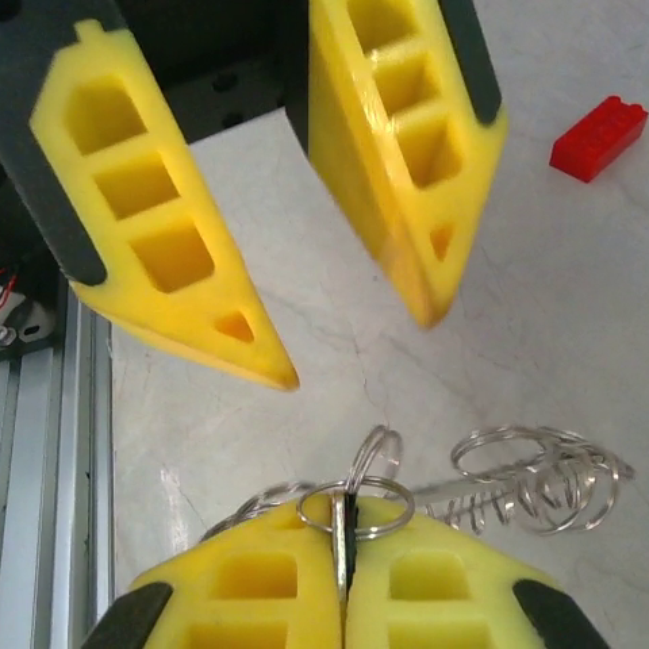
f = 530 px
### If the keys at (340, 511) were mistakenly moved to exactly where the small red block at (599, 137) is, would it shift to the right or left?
right

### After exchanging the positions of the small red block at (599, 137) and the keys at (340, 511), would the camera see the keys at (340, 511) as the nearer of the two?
no

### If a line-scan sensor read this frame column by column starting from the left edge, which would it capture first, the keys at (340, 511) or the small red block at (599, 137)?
the keys

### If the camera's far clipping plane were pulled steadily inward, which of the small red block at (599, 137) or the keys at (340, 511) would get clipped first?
the small red block

